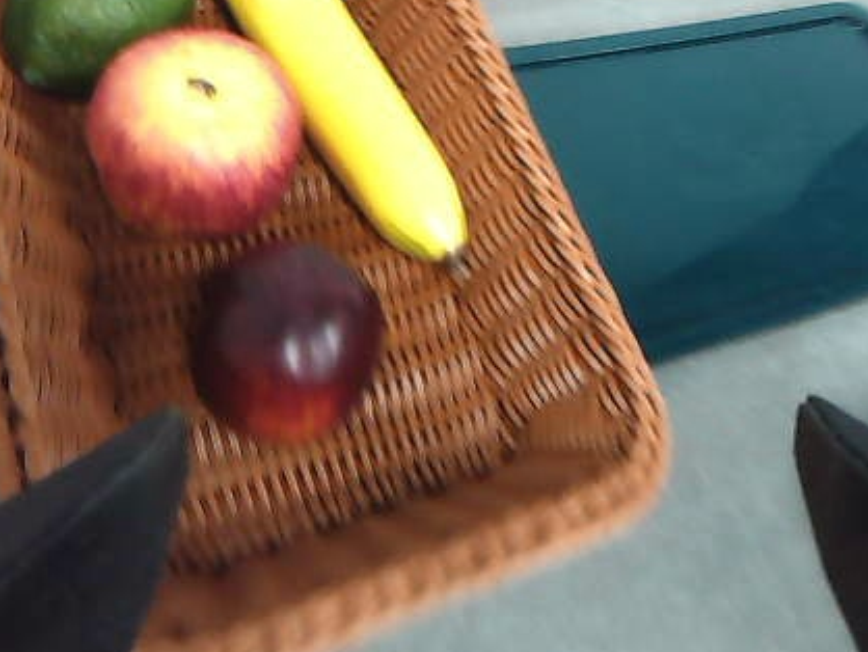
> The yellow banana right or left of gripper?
left
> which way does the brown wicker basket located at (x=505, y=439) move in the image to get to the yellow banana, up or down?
up
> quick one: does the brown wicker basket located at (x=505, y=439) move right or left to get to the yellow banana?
left
